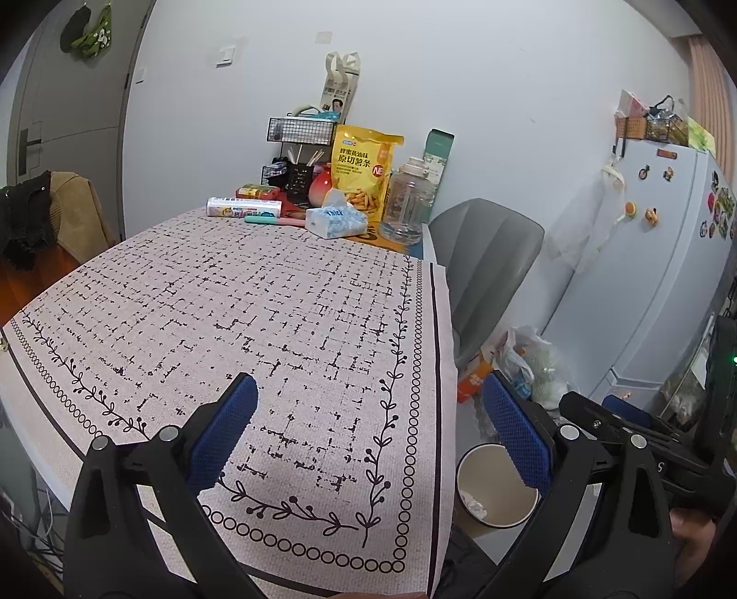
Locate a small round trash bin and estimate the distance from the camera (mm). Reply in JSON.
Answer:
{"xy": [495, 489], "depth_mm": 617}

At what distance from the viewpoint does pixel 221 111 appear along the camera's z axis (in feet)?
3.228

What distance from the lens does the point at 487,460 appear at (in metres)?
0.613

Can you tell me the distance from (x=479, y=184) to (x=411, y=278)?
0.676 metres

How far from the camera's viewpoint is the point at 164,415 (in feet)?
0.649

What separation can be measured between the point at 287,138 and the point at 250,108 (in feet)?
1.136

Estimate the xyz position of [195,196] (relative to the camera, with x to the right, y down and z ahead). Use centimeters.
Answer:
(-89.5, -51.1, 120.4)

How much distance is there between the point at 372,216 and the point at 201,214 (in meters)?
0.495

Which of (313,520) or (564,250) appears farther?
(564,250)

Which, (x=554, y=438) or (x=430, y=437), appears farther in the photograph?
(x=430, y=437)

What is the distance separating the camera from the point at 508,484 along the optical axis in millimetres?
580

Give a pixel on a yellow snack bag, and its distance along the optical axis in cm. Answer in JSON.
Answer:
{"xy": [364, 171], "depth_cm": 76.8}

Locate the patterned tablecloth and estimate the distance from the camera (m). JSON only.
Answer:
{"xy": [258, 318], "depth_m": 0.356}

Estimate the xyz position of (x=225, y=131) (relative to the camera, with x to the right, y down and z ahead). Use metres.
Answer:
(-0.658, -0.758, 1.031)

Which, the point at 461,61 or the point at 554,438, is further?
the point at 461,61

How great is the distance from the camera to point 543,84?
0.726 metres

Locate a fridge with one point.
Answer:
(663, 258)

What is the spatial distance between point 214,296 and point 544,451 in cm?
41.6

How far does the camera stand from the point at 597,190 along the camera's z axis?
84.2 cm

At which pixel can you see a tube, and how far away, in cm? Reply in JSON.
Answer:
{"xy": [244, 208], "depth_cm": 64.6}

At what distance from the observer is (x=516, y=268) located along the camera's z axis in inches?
28.47

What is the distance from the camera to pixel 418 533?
0.166 metres
